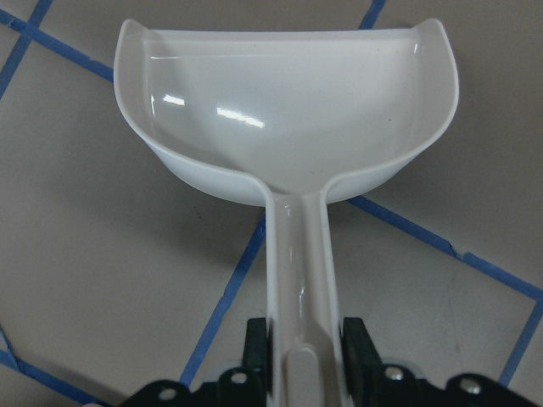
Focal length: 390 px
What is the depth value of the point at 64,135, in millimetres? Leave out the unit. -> 315
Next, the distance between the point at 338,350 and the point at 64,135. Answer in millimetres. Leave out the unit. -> 277
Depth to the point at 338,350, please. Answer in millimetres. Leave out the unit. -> 149
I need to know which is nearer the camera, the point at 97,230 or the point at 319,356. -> point at 319,356
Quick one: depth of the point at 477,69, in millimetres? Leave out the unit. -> 327
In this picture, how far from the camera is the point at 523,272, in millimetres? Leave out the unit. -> 325
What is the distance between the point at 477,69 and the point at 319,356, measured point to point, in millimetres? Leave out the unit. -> 288
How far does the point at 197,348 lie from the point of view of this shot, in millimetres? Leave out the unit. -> 315
